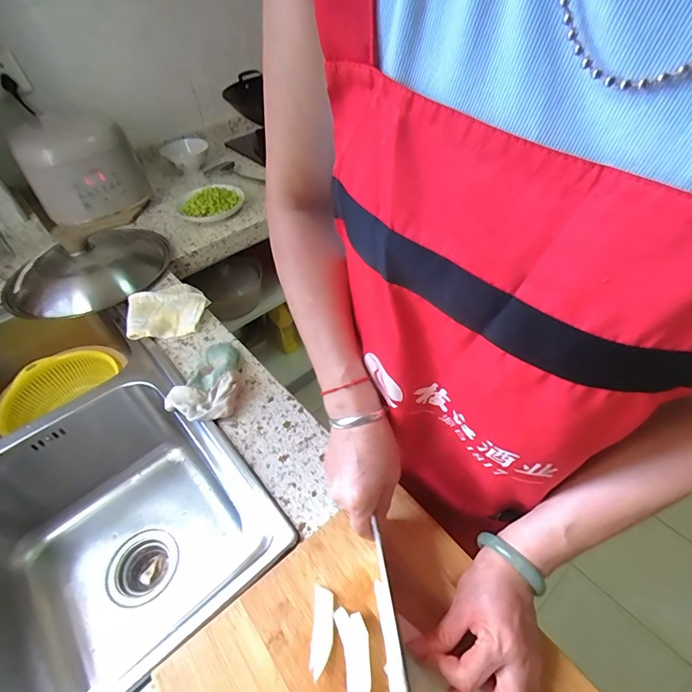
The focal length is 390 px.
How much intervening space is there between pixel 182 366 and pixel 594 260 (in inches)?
23.59

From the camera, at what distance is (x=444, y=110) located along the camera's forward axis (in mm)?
182

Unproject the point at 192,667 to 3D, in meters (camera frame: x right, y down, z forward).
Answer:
(-0.139, 0.290, 0.352)

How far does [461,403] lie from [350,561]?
22.0cm

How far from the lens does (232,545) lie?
2.107ft

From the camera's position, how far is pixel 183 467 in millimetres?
740

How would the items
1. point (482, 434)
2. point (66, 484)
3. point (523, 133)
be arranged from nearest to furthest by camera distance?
1. point (523, 133)
2. point (482, 434)
3. point (66, 484)

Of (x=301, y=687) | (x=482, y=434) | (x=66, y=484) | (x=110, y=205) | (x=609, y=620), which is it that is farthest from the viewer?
(x=609, y=620)

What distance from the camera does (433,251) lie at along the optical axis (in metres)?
0.222

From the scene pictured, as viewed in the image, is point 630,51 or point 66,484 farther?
point 66,484

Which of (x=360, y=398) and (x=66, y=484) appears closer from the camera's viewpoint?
(x=360, y=398)

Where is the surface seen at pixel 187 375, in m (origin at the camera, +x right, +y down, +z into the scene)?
(-0.252, 0.046, 0.622)

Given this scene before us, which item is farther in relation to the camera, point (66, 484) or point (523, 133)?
point (66, 484)

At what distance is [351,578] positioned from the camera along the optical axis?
39.2cm

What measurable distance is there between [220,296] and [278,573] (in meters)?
0.835

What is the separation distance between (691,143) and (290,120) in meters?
0.243

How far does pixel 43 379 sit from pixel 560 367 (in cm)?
93.4

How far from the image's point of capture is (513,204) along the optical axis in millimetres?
185

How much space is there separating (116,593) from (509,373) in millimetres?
695

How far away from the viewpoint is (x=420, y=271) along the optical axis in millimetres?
234

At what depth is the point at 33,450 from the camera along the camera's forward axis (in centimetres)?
58.5

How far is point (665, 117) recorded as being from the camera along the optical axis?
0.145 metres

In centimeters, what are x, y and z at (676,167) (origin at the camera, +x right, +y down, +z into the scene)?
(12.8, -6.9, 15.1)
